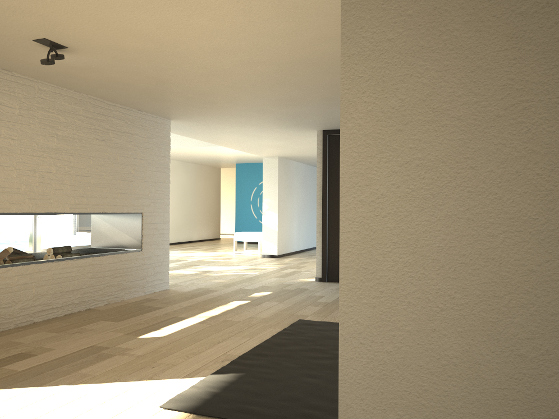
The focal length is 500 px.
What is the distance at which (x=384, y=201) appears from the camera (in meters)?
1.28

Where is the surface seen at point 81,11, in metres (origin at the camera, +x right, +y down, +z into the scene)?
(-1.04, -1.04, 2.59)

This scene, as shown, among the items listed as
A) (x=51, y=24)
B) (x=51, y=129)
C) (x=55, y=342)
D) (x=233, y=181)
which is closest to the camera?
(x=51, y=24)

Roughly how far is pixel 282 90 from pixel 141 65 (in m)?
1.24

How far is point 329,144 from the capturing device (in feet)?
21.0

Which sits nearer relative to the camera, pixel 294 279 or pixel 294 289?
pixel 294 289

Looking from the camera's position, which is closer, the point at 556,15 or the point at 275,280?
the point at 556,15

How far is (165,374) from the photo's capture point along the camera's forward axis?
2763mm

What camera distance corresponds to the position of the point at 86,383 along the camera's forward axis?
2.61 m

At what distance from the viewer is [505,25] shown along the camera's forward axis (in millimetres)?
1177

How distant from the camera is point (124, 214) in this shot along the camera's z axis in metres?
5.35

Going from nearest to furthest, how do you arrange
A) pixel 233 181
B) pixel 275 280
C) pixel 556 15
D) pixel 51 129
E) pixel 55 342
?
pixel 556 15 → pixel 55 342 → pixel 51 129 → pixel 275 280 → pixel 233 181

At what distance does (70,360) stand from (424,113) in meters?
2.66

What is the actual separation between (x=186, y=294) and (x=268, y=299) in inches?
36.7

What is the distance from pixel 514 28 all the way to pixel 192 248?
430 inches

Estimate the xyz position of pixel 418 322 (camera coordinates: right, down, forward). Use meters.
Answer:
(0.35, 0.28, 1.25)

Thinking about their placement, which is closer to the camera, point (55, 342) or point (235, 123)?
point (55, 342)

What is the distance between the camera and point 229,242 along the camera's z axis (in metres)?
14.0

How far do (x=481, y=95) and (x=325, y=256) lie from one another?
5245mm

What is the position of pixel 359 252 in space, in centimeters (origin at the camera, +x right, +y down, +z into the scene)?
(21, 11, 130)

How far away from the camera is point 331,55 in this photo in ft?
10.9

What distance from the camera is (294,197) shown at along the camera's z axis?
10422mm

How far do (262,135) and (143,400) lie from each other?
491 cm
